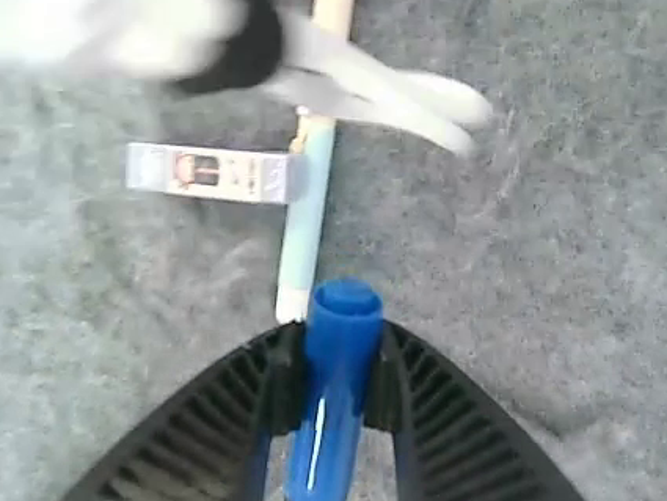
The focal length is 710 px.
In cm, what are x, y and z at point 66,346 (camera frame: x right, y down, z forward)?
(-10.2, 3.7, 28.3)

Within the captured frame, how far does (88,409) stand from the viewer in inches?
11.28

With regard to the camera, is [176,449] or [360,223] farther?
[360,223]

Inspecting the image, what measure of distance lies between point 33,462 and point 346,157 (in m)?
0.175

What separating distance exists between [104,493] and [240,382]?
2.9 centimetres

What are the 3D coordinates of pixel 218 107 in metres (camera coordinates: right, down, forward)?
(-0.041, -0.051, 0.255)

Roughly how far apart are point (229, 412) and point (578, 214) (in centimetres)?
16.9

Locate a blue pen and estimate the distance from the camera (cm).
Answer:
[325,435], 12.9 cm

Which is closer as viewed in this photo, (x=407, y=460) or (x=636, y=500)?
(x=407, y=460)

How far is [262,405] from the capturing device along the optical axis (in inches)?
4.40

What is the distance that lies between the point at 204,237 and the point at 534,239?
120 mm

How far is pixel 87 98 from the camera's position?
26.4 cm

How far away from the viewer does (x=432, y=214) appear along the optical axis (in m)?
0.249

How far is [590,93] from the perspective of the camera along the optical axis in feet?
0.755

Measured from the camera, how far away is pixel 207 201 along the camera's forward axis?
263 mm

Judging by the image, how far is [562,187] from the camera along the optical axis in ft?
0.781

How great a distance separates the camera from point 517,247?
0.805ft
